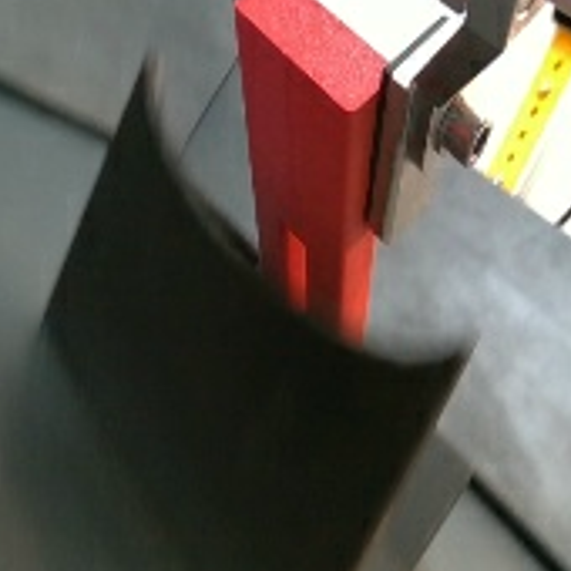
Prompt: please estimate depth for the point at (337, 196)
[centimetres]
Response: Approx. 12.3 cm.

Prompt: please estimate depth for the point at (253, 451)
[centimetres]
Response: Approx. 13.1 cm.

Prompt: please estimate depth for the point at (445, 186)
[centimetres]
Response: Approx. 45.0 cm.

Prompt: please estimate depth for the point at (434, 149)
[centimetres]
Response: Approx. 10.9 cm.

